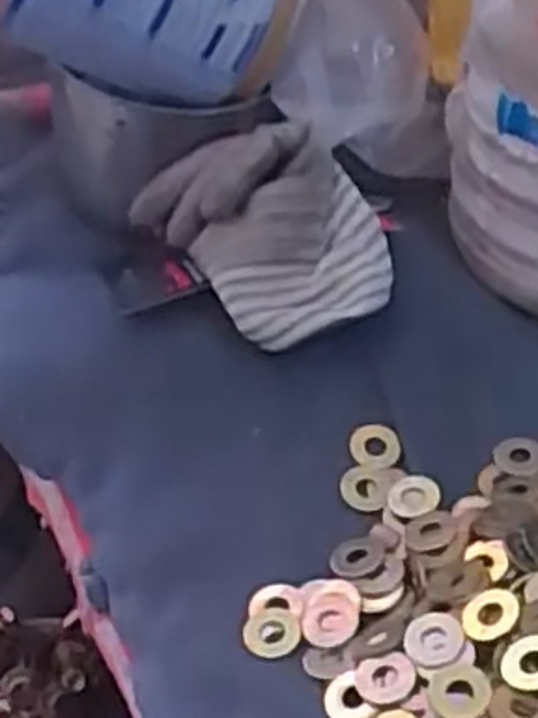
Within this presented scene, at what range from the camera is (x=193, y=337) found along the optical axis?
54.9cm

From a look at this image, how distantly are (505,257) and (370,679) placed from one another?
0.807ft

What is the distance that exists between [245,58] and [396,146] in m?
0.091

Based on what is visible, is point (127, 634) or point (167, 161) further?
point (167, 161)

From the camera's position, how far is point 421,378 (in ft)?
1.750

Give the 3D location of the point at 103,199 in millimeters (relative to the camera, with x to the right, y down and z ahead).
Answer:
(-94, -89, 667)

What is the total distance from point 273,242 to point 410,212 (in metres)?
0.142

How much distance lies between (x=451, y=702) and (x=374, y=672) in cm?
3.5

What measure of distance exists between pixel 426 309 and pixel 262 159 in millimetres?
110

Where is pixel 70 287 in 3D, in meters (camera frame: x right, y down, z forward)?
(-0.102, -0.035, 0.597)

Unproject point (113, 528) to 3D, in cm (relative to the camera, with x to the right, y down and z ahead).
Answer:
(-7.1, 7.8, 50.7)

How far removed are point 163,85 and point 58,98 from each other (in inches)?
5.57

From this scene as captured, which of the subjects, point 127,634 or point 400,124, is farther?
point 400,124

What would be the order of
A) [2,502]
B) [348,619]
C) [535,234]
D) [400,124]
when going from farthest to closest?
[2,502], [400,124], [535,234], [348,619]

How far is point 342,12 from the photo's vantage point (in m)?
0.582

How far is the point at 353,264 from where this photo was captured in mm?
546

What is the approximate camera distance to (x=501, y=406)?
0.534 metres

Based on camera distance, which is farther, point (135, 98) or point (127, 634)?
point (135, 98)

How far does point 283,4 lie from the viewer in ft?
1.876

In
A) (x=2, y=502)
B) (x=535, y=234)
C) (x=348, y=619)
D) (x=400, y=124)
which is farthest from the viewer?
(x=2, y=502)

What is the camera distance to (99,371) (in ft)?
1.823

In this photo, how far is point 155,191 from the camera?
610 mm

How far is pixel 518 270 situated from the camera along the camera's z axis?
0.570m
